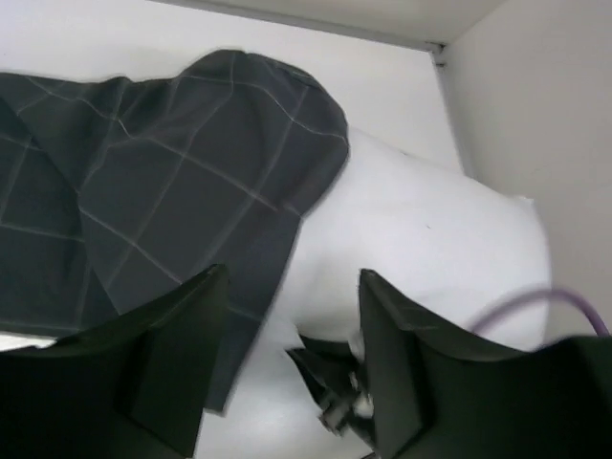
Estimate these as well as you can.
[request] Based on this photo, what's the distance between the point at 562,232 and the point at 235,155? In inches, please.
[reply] Estimated: 26.0 inches.
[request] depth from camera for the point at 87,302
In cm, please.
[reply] That's 39.8 centimeters.
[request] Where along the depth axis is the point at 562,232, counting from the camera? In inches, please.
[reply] Roughly 27.6 inches.
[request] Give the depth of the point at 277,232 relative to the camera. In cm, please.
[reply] 32.8 centimeters from the camera.
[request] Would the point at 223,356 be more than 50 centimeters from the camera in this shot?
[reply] No
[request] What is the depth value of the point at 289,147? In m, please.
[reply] Approximately 0.352 meters.
